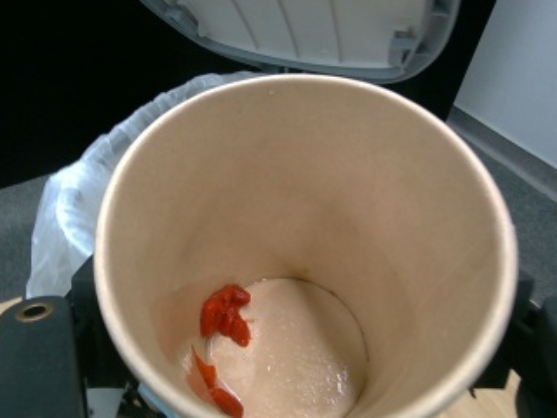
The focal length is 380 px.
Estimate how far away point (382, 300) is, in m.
0.129
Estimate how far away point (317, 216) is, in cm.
14.0
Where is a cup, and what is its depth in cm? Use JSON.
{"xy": [300, 253], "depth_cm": 16.3}
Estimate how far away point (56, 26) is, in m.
1.052
